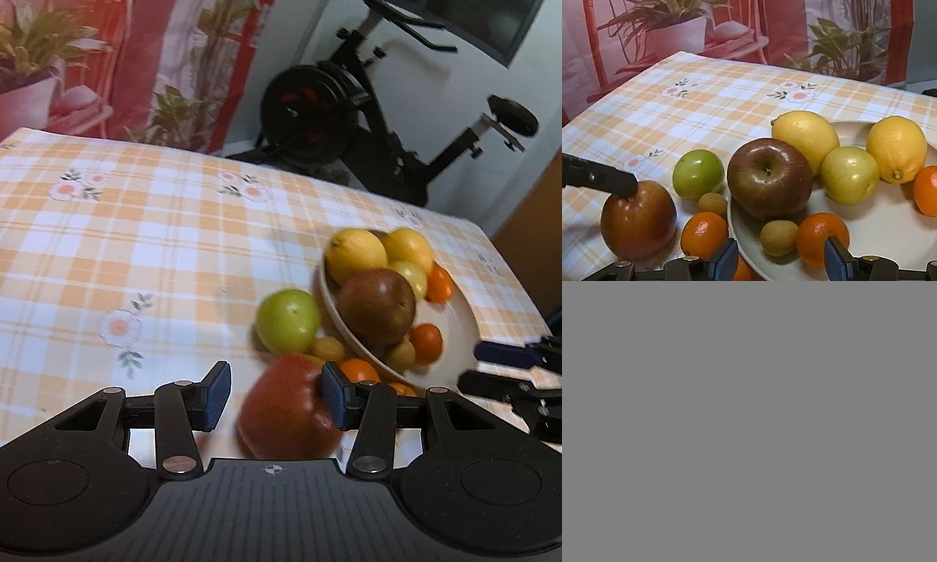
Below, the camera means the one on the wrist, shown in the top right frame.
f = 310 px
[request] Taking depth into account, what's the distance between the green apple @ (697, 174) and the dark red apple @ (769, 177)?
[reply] 7.6 cm
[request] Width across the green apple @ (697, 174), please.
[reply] 4.9 cm
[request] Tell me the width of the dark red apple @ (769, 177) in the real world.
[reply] 6.0 cm
